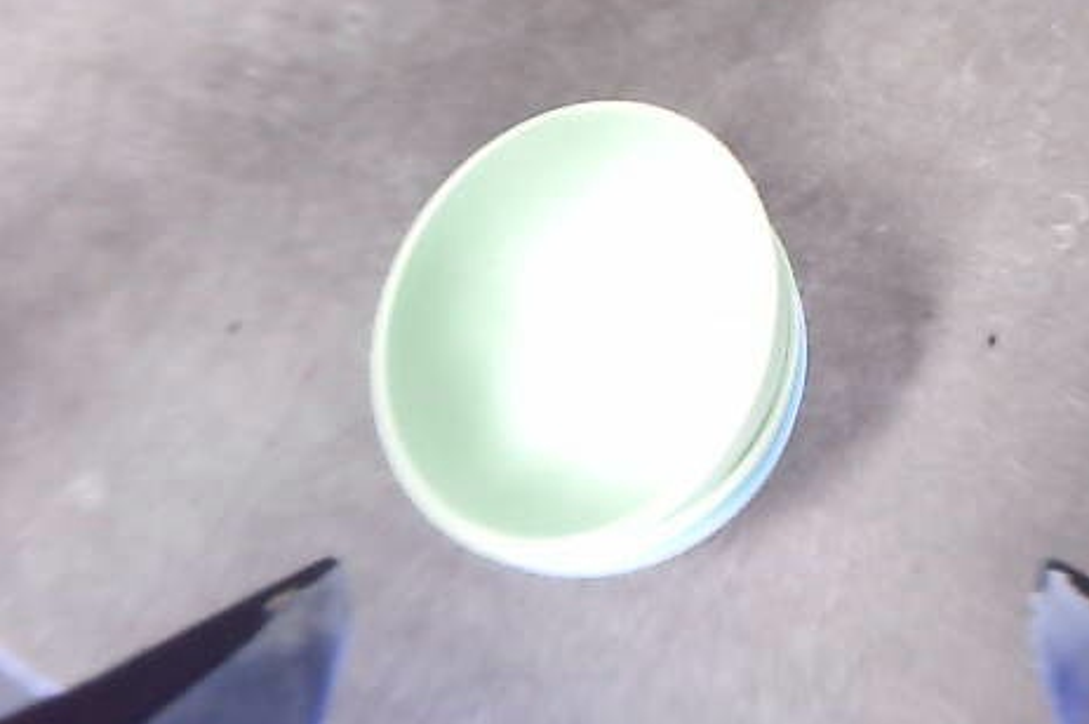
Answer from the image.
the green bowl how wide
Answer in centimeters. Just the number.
13
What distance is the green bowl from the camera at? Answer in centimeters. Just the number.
37
